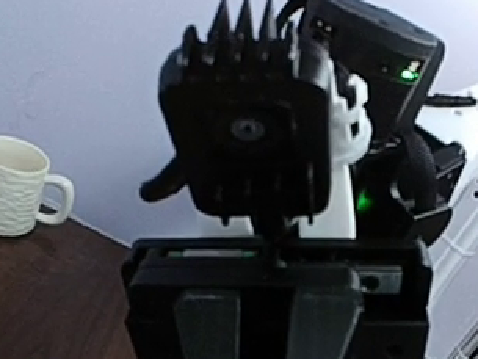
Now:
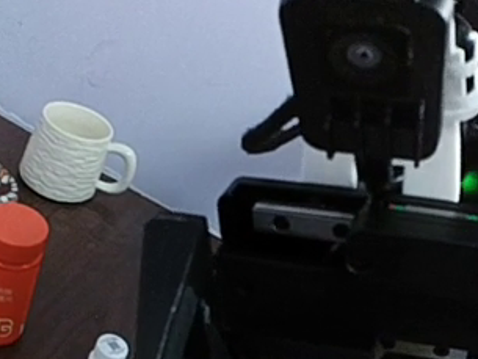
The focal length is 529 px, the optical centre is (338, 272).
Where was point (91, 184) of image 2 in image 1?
[31, 216]
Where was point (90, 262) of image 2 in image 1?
[33, 295]
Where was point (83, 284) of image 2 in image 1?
[28, 317]
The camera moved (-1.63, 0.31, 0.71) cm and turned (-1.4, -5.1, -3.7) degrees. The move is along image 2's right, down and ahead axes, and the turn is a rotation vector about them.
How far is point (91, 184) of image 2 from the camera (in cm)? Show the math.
In image 1: (31, 216)
Lens distortion: too large to triangulate
Estimated depth ≈ 57.0 cm
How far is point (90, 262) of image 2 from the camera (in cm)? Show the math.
In image 1: (33, 295)
Lens distortion: too large to triangulate
Estimated depth ≈ 50.6 cm
